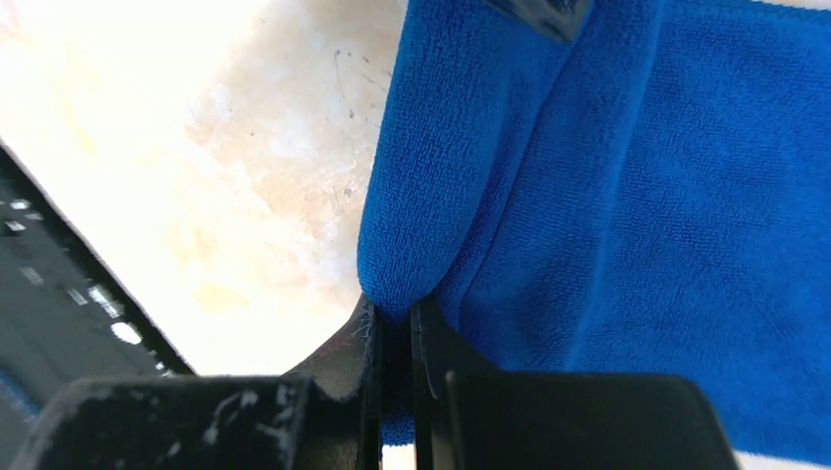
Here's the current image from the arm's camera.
The dark blue towel located at (x=598, y=200) is located 7 cm from the end effector's fingertips.
